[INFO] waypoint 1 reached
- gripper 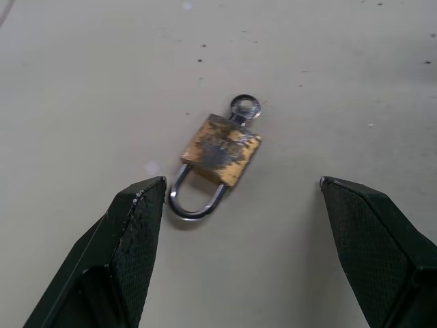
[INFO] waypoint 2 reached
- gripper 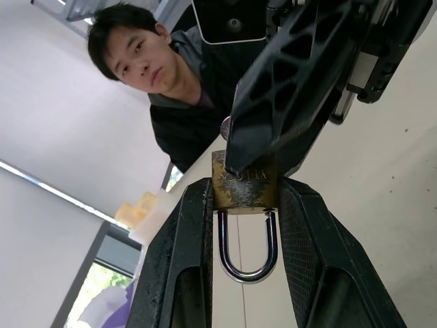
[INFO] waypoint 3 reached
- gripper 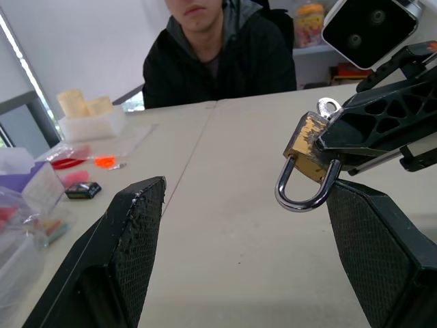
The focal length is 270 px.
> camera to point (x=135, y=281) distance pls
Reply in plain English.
Point (x=135, y=281) lies at roughly 7 cm from the camera.
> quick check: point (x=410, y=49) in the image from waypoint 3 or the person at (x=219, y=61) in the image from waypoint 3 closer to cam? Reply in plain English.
Point (x=410, y=49) in the image from waypoint 3 and the person at (x=219, y=61) in the image from waypoint 3 differ in depth, and the closer of them is point (x=410, y=49) in the image from waypoint 3.
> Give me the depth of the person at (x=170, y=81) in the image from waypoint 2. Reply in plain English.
Looking through the camera, the person at (x=170, y=81) in the image from waypoint 2 is about 76 cm away.
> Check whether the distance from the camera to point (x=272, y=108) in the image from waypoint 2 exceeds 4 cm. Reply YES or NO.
YES
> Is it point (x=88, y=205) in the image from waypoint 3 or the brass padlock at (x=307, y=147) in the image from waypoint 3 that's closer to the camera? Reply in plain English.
Of the brass padlock at (x=307, y=147) in the image from waypoint 3 and point (x=88, y=205) in the image from waypoint 3, the one nearer the lens is the brass padlock at (x=307, y=147) in the image from waypoint 3.
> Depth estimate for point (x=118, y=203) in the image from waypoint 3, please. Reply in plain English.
The distance from the camera to point (x=118, y=203) in the image from waypoint 3 is 7 cm.
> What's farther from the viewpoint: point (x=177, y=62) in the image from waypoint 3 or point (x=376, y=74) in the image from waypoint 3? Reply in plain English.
Between point (x=376, y=74) in the image from waypoint 3 and point (x=177, y=62) in the image from waypoint 3, the one that lies farther from the camera is point (x=177, y=62) in the image from waypoint 3.
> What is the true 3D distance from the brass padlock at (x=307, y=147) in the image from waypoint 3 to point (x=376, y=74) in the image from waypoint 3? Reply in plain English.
The straight-line distance between the brass padlock at (x=307, y=147) in the image from waypoint 3 and point (x=376, y=74) in the image from waypoint 3 is 8 cm.
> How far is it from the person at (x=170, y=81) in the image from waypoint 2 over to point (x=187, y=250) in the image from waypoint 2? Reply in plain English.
A string stretched from the person at (x=170, y=81) in the image from waypoint 2 to point (x=187, y=250) in the image from waypoint 2 would measure 75 cm.
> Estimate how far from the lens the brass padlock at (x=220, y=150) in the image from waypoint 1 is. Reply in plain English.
The estimated depth of the brass padlock at (x=220, y=150) in the image from waypoint 1 from the camera is 10 cm.
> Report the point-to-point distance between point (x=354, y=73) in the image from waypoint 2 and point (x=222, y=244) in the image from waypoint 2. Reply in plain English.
Straight-line distance, point (x=354, y=73) in the image from waypoint 2 to point (x=222, y=244) in the image from waypoint 2: 8 cm.
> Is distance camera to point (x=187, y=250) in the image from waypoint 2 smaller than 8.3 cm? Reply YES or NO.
YES
